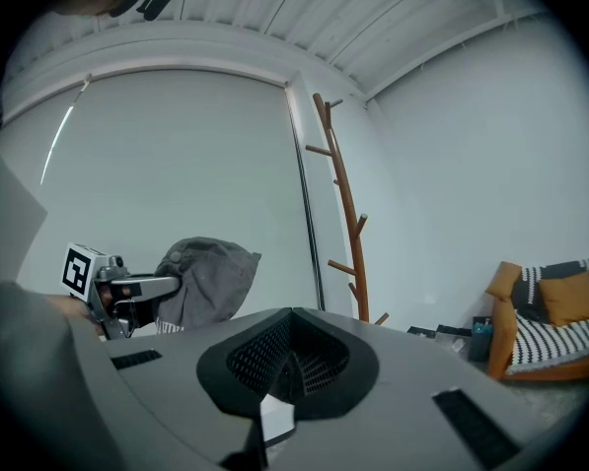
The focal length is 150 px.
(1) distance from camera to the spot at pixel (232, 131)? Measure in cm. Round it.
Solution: 75 cm
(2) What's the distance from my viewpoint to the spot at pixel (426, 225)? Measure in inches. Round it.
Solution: 42 in
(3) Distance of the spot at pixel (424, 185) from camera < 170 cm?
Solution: Yep
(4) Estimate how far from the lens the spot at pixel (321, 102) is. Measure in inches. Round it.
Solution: 17 in
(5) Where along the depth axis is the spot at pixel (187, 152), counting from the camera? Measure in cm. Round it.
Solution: 63 cm
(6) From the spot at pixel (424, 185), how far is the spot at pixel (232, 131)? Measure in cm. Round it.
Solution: 157 cm
